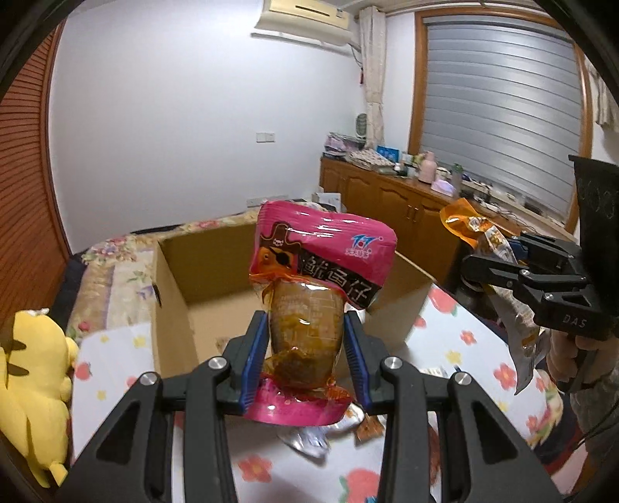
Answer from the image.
I want to know how far point x=262, y=325 is from the camera. No need to be exact.
Answer: 10 cm
For point x=465, y=134 and point x=149, y=226, which is farther from the camera?
Answer: Point x=149, y=226
Compute the depth of point x=281, y=154 in camera coordinates. No need to be exact.
Answer: 203 cm
Point x=185, y=129 — depth? No need to be exact.
Answer: 148 cm
What is the distance between the camera and point x=324, y=132? No need to be exact.
Answer: 211 cm
Need depth of point x=288, y=164 from the camera. No need to be exact.
Answer: 212 cm
How far do you reckon point x=324, y=132 is from point x=465, y=134? No need to be exact.
Answer: 133 cm
